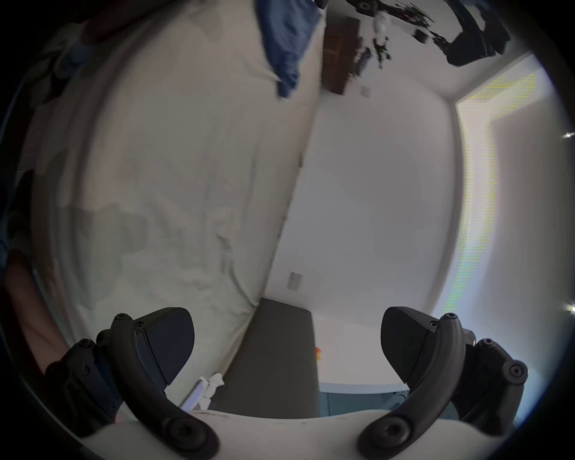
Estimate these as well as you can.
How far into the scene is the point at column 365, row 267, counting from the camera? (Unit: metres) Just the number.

1.50

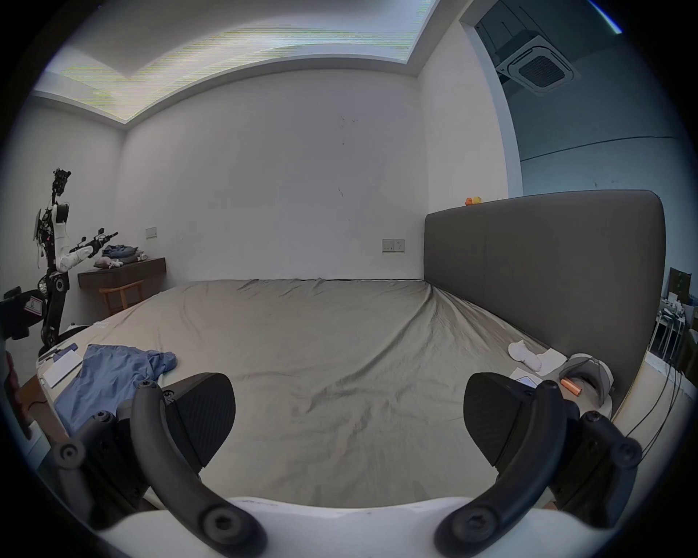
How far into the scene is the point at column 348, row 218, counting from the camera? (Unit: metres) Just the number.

1.46

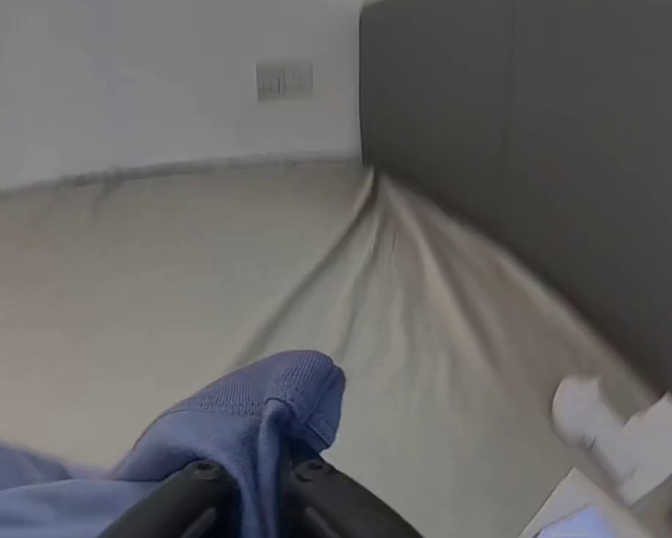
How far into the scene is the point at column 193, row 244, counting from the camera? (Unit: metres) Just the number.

0.75

